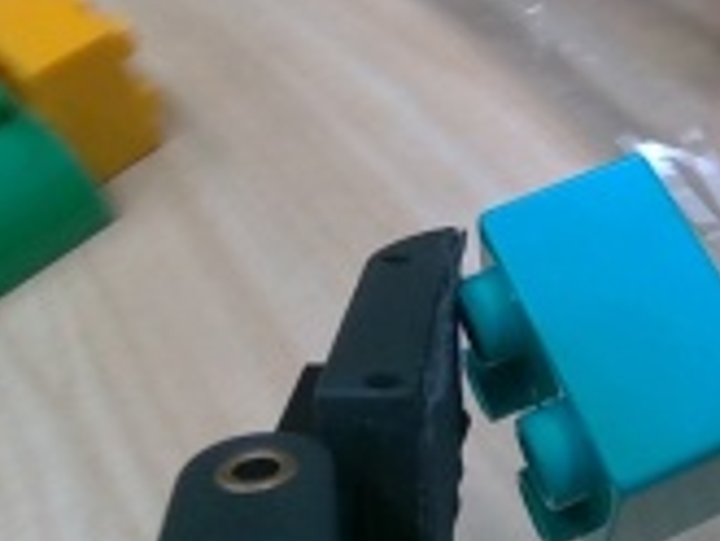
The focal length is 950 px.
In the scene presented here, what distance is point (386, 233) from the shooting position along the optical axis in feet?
0.632

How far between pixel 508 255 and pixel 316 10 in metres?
0.164

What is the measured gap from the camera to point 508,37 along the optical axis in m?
0.225

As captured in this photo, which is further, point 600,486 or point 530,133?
point 530,133

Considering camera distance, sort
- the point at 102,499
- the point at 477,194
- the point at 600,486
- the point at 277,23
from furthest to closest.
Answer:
1. the point at 277,23
2. the point at 477,194
3. the point at 102,499
4. the point at 600,486

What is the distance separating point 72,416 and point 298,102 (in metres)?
0.085

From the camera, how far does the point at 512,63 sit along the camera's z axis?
0.218 meters

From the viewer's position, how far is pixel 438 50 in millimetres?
225

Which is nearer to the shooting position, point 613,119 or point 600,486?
point 600,486

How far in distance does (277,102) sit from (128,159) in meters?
0.034

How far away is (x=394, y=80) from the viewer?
0.723 ft

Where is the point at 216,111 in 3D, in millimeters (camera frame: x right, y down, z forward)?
(-31, -36, 223)

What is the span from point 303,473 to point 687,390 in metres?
0.036

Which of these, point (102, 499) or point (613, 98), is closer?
point (102, 499)

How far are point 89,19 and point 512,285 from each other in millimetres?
136

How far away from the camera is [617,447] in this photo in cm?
8.1

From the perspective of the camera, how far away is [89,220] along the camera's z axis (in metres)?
0.201

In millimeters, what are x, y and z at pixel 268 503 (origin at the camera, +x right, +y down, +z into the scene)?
(-6, 16, 66)

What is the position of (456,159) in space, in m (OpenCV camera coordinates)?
(0.021, -0.024, 0.202)

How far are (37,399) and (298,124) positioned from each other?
3.08 inches

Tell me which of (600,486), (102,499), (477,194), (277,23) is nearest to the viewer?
(600,486)

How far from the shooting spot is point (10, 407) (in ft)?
0.596

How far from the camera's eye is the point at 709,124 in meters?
0.196
